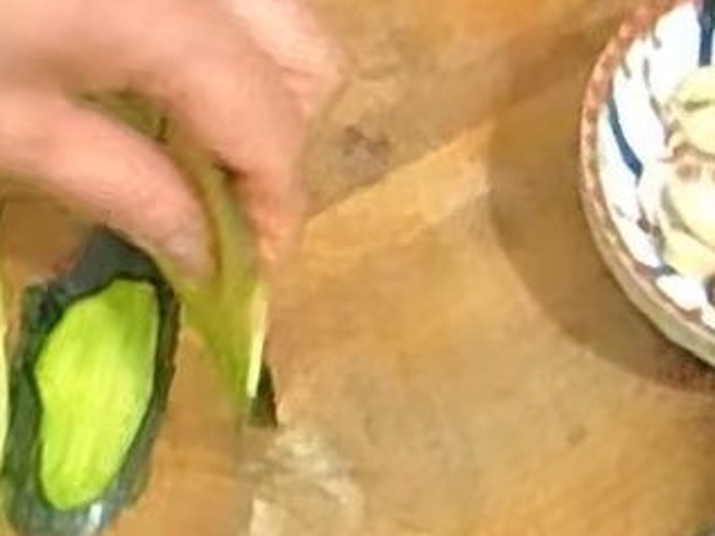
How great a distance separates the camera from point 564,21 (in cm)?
45.4

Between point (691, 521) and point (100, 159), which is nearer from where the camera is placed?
point (100, 159)

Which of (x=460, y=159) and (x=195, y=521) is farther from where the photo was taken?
(x=460, y=159)

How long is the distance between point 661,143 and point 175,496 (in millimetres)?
161

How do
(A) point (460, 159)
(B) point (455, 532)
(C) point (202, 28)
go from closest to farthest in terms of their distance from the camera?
(C) point (202, 28) < (B) point (455, 532) < (A) point (460, 159)

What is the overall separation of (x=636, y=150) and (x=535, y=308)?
51 millimetres

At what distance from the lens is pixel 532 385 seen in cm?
40.9

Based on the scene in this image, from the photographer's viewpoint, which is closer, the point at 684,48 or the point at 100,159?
the point at 100,159

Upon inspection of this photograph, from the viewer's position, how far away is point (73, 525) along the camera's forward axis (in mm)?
391

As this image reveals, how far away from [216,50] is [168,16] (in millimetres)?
12

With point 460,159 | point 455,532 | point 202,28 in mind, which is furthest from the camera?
point 460,159

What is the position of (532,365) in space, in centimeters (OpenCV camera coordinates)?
(4.7, 2.6, 41.2)

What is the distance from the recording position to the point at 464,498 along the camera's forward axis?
0.40 meters

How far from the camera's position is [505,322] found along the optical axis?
1.367 feet

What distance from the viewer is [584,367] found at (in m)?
0.41

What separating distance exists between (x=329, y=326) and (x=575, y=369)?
6.8 centimetres

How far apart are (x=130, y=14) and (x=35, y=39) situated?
0.059 feet

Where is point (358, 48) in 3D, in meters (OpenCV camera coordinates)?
(0.000, -0.064, 0.447)

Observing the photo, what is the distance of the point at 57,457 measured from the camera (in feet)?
1.29

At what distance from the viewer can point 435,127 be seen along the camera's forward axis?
0.44 m

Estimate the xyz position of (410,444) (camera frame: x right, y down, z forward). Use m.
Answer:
(0.014, 0.046, 0.403)

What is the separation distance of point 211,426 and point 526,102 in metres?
0.13

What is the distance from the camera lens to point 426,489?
400 mm
